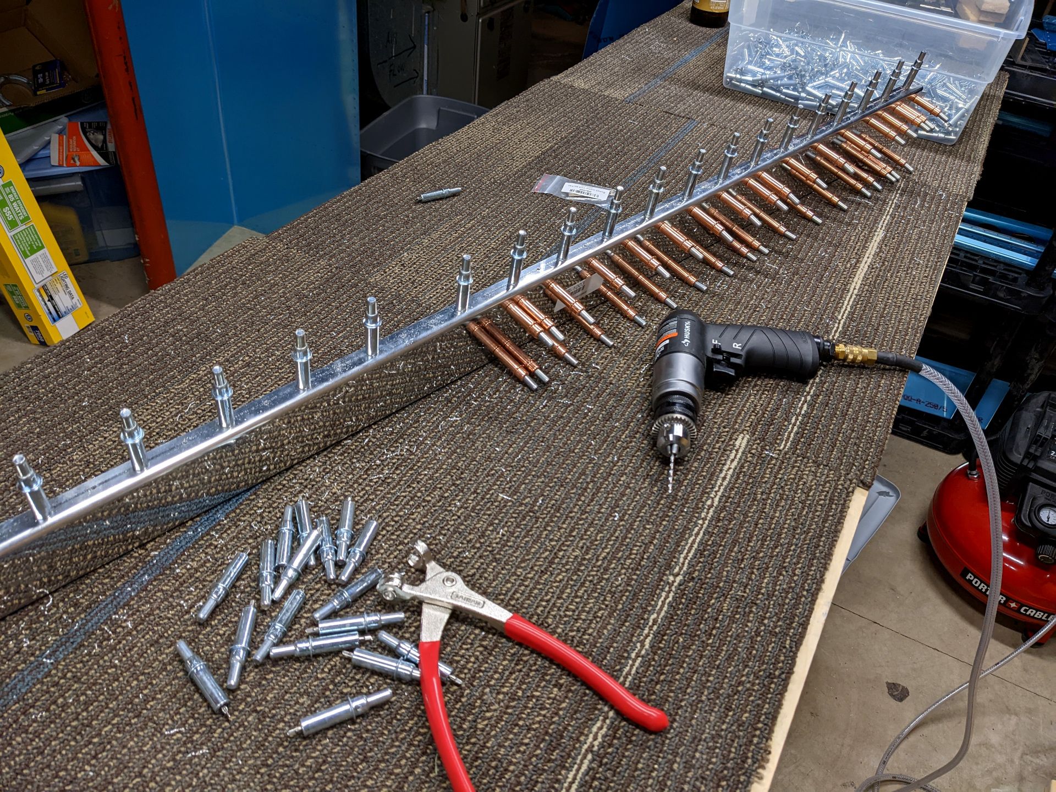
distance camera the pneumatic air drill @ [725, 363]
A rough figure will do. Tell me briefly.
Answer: 77 centimeters.
